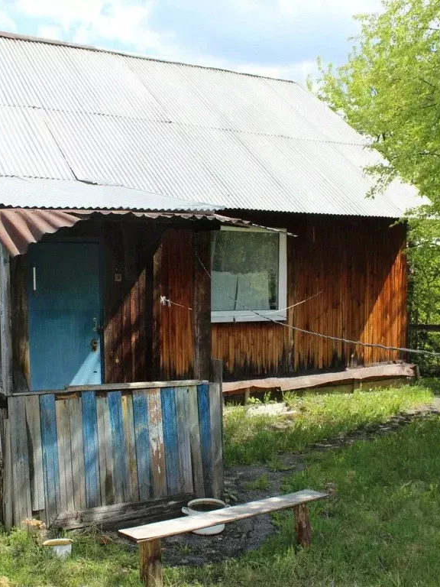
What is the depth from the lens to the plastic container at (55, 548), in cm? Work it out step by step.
Edge pixels: (42, 544), (72, 544)
Actual size across the line of sight ≈ 20.6 cm
Size in pixels = 72 - 42 = 30 px
Focal length ≈ 740 px
Depth = focal length · actual size / size in pixels = 740 · 20.6 / 30 = 508.1 cm
